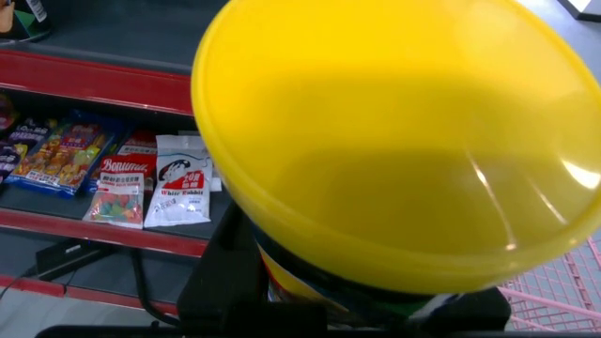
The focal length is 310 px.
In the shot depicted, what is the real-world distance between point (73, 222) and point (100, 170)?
12.3 centimetres

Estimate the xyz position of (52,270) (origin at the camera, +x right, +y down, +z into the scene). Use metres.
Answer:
(-0.748, 0.308, 0.940)

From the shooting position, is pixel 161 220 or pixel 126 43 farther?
pixel 161 220

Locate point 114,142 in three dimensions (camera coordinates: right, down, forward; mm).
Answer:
(-450, -68, 754)

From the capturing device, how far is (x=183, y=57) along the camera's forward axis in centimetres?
32.8

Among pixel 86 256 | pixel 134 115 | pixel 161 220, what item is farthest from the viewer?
pixel 86 256

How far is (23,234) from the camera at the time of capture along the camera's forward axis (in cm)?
100.2

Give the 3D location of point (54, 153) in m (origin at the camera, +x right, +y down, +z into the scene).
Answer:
(-0.562, -0.038, 0.712)

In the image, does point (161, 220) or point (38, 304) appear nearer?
point (161, 220)

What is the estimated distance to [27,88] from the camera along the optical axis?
33.9 cm

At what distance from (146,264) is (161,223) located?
44.7 centimetres

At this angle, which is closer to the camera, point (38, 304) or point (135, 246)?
point (135, 246)

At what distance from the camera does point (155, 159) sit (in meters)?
0.707

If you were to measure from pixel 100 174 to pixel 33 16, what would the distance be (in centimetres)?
44.3

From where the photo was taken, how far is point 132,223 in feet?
2.131

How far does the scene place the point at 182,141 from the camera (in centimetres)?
72.6

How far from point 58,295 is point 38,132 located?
54.6 cm

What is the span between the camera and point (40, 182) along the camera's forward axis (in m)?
0.667

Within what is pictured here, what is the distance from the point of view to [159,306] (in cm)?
94.2

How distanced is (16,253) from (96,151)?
571 millimetres

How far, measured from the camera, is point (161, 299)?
0.947m

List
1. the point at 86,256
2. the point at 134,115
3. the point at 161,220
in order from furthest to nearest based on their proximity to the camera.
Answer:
the point at 86,256 > the point at 134,115 > the point at 161,220

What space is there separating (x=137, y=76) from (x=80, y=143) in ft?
1.784
